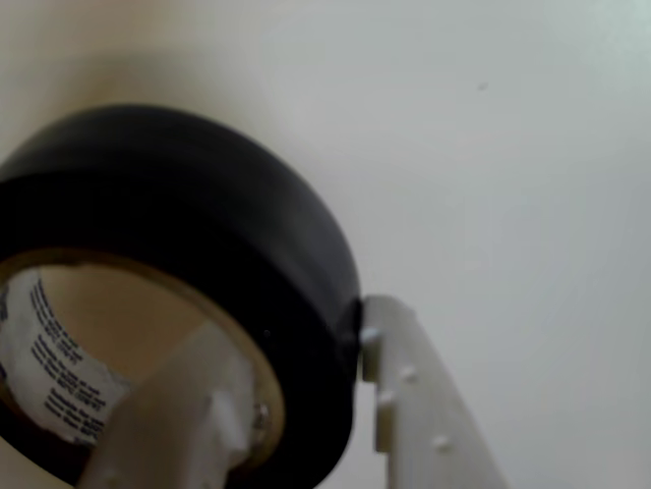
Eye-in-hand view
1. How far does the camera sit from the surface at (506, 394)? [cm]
~16.3 centimeters
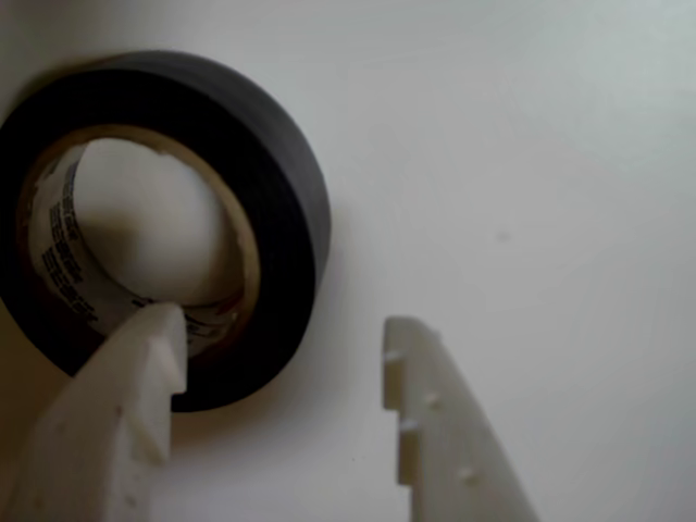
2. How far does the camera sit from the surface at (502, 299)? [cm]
~12.9 centimeters
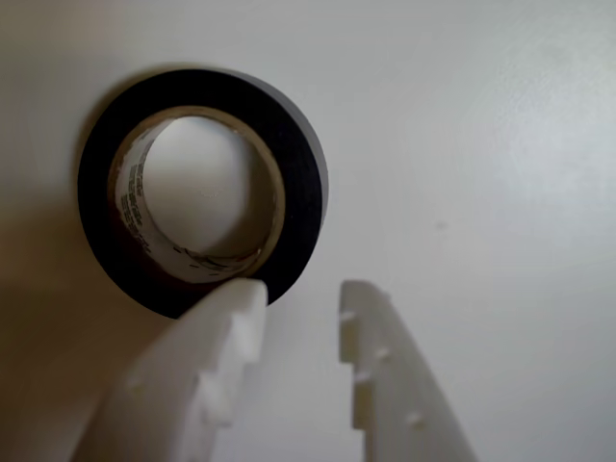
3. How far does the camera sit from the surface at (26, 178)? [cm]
~13.0 centimeters
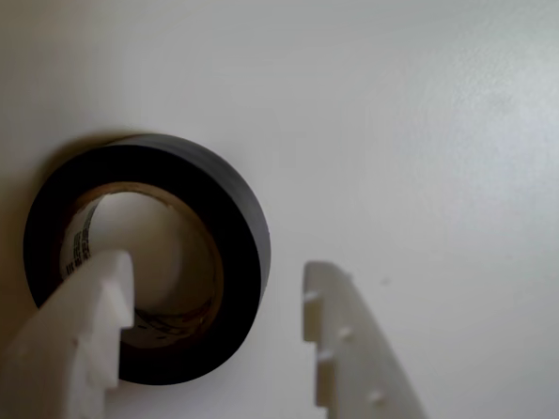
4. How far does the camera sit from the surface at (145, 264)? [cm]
~12.3 centimeters
